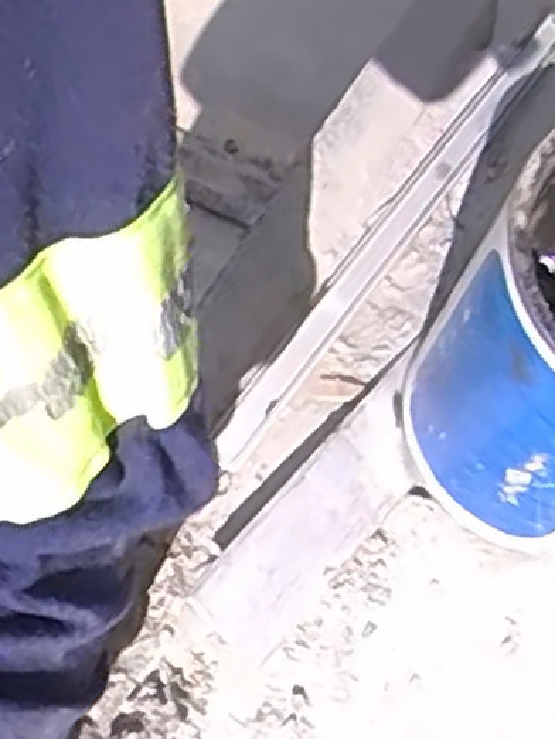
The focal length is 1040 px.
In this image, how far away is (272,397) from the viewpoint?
38.5 centimetres

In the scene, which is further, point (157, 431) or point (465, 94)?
point (465, 94)

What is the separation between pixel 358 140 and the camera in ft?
1.425

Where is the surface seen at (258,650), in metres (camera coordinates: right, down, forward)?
(-0.006, 0.092, 0.334)

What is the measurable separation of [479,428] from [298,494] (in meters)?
0.072

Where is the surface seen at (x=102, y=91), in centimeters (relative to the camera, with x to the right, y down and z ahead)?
(-2.8, -4.5, 17.8)

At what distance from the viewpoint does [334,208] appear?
423 millimetres

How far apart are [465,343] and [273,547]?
9.5cm

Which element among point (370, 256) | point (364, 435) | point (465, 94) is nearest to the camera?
point (364, 435)

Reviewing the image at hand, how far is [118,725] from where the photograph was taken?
0.330 meters

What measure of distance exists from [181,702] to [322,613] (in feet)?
0.187

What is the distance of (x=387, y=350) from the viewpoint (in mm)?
394

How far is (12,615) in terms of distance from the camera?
0.219 meters

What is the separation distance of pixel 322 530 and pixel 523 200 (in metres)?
0.135

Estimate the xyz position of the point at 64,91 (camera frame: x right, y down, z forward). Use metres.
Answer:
(-0.034, -0.044, 0.176)

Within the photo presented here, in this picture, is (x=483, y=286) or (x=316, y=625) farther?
(x=316, y=625)

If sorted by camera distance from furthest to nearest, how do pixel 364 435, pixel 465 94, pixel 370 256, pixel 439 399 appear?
pixel 465 94 → pixel 370 256 → pixel 364 435 → pixel 439 399

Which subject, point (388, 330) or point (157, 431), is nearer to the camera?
point (157, 431)

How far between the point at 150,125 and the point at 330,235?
0.775ft

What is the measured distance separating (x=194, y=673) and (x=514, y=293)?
0.172m

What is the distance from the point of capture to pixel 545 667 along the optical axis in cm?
34.3

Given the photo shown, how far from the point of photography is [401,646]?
13.82 inches

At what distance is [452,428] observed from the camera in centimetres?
32.9
